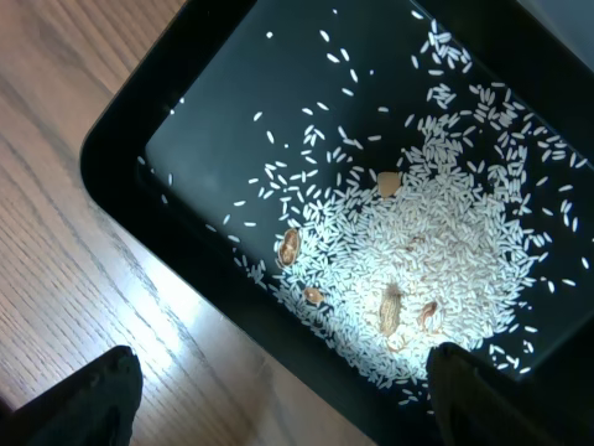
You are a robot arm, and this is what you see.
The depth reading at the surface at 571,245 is twenty-two centimetres.
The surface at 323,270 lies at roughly twenty-three centimetres from the camera.
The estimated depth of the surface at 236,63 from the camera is twenty-one centimetres.
